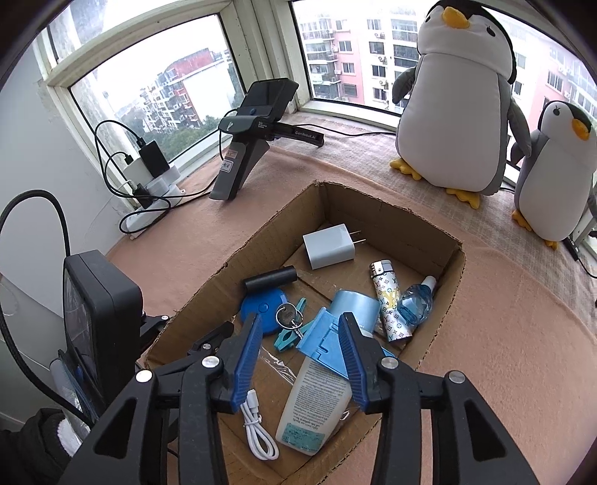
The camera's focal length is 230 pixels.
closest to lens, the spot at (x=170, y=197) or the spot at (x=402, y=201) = spot at (x=402, y=201)
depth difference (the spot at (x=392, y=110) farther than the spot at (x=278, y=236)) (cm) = 15
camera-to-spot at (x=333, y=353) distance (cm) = 16
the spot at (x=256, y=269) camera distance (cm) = 23
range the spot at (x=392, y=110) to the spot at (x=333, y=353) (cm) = 47
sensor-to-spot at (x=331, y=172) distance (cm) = 33
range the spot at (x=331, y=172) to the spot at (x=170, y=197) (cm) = 28
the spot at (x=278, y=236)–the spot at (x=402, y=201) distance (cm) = 17
